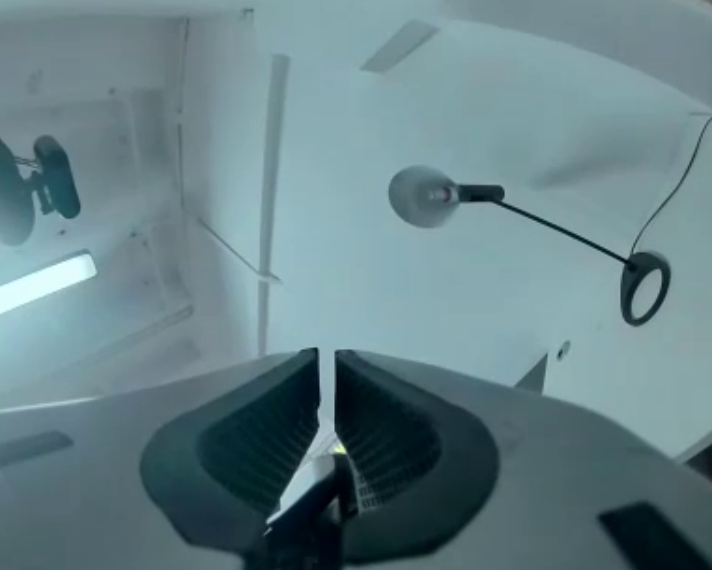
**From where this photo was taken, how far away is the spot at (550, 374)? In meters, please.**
0.744 m

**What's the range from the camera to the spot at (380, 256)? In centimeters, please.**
105.4 cm

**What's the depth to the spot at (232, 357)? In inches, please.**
101.3 in

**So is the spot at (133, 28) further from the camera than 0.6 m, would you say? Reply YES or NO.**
YES

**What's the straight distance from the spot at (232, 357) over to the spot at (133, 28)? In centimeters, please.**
265.1 cm

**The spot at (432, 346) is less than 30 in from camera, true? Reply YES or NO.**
NO

